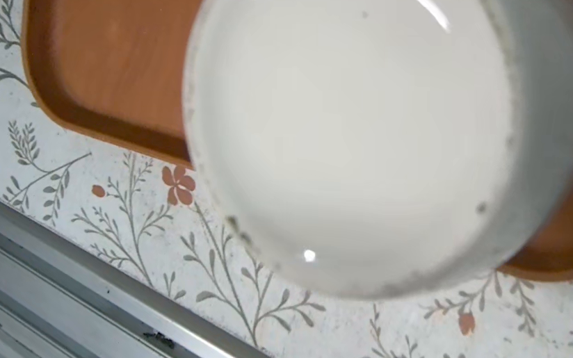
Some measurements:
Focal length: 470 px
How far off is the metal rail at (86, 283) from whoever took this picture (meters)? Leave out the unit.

0.269

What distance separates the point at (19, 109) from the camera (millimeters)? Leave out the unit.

274

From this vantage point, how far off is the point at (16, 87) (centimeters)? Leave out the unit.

27.3

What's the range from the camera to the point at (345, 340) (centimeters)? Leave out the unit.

19.6

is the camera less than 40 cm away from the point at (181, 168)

Yes

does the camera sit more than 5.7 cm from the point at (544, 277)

Yes

